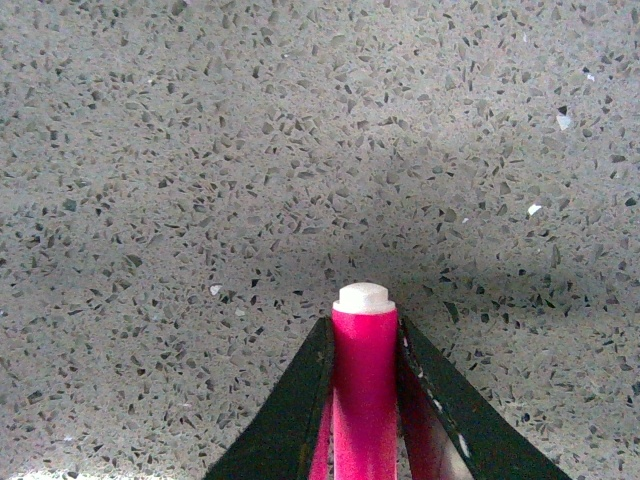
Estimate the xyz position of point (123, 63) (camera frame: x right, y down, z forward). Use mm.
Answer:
(-53, -49, 106)

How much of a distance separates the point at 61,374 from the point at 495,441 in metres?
0.11

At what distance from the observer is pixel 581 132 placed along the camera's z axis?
0.10 m

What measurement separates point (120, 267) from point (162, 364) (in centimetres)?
2.9

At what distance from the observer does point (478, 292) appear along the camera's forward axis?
0.10 meters

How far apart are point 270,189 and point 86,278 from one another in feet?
0.19

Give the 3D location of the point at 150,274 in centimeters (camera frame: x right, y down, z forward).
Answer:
(-4.6, 0.8, 10.7)

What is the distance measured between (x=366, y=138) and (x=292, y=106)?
0.02 m

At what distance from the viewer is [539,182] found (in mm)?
98

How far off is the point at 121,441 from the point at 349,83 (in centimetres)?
11.4

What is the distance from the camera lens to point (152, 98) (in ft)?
0.35

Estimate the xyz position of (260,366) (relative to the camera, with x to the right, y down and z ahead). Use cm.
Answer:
(-1.6, 3.2, 10.5)

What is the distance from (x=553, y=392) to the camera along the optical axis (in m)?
0.10

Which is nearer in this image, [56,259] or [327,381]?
[327,381]

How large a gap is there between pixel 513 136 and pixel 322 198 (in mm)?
50

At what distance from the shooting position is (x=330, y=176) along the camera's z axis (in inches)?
4.03

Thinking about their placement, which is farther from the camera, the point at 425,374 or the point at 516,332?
the point at 516,332

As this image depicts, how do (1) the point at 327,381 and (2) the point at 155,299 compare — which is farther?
(2) the point at 155,299

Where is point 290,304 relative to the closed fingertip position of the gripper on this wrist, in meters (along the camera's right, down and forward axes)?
(-0.016, -0.007, 0.004)

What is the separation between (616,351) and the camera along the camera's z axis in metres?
0.10

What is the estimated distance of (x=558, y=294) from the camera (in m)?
0.10

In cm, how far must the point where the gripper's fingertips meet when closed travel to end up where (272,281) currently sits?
2.4

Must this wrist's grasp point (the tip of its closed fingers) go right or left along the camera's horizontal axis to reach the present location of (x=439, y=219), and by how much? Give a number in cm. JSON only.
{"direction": "right", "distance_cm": 2.2}

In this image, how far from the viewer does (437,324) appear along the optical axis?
0.10 metres

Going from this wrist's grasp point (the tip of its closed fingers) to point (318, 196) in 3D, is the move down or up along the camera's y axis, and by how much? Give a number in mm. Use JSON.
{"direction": "up", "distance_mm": 35}
